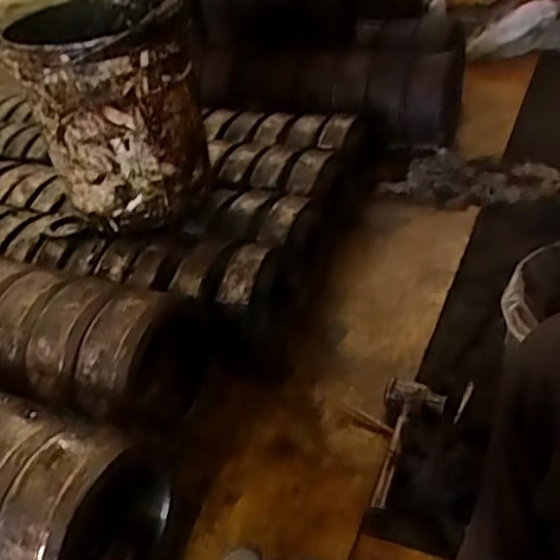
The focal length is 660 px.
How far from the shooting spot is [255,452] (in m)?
0.992

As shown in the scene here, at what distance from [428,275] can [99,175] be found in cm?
66.6

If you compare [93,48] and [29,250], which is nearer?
[93,48]

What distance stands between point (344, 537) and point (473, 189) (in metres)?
0.909

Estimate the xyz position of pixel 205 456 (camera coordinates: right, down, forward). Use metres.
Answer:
(-0.114, 0.271, 1.016)

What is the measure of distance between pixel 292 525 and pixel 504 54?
1.750 meters

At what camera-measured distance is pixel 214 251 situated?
113.3 centimetres

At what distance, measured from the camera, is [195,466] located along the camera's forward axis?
3.328ft

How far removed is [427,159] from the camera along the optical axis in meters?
1.594

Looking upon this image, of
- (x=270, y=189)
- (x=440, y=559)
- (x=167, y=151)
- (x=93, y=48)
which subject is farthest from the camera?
(x=270, y=189)

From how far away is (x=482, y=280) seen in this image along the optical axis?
1276 millimetres

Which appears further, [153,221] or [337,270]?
[337,270]

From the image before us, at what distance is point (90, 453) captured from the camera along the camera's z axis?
74.9 cm

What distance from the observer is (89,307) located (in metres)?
0.926

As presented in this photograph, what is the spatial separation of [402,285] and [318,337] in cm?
22.1

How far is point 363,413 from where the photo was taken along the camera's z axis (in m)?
1.042

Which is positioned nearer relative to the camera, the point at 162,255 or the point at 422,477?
the point at 422,477

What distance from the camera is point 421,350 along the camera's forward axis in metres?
1.154

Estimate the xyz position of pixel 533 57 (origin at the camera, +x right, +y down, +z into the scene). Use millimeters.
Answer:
(780, -684, 2033)

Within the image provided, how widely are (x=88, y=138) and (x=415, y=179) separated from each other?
820 millimetres

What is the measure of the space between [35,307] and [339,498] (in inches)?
20.90

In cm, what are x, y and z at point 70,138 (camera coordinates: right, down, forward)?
(-33.5, -22.7, 105.0)

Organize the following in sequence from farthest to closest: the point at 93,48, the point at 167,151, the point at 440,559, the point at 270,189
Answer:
the point at 270,189 → the point at 167,151 → the point at 93,48 → the point at 440,559
